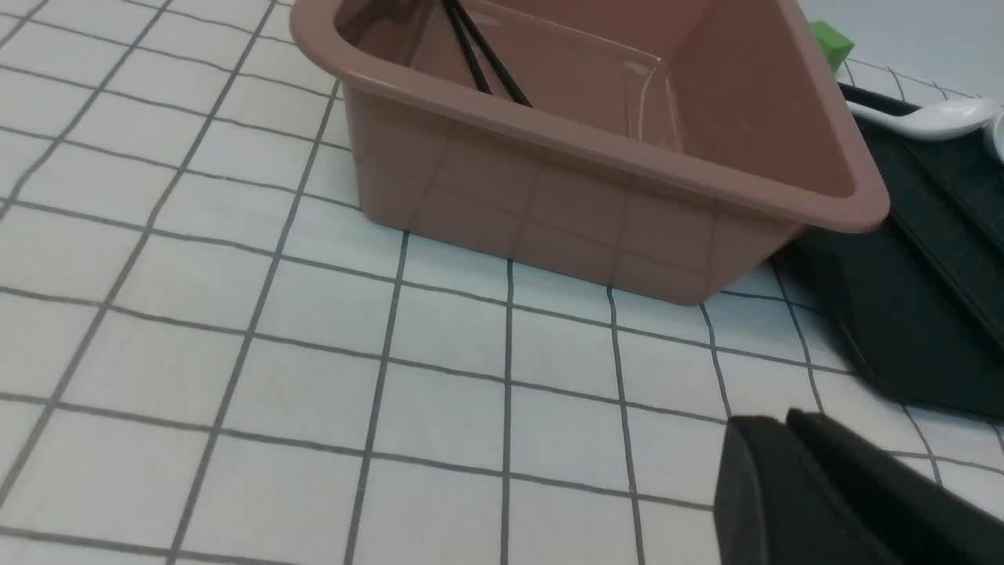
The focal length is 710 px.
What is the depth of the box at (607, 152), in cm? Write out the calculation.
Real size ~ 20.4 cm
Edges: (352, 152), (869, 152)
Size in pixels = 869 - 352 = 517 px
Distance from the camera = focal length * real size / size in pixels = 710 * 20.4 / 517 = 28.0 cm
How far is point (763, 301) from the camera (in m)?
0.342
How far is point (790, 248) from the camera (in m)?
0.372
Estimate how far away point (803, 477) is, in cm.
9.6
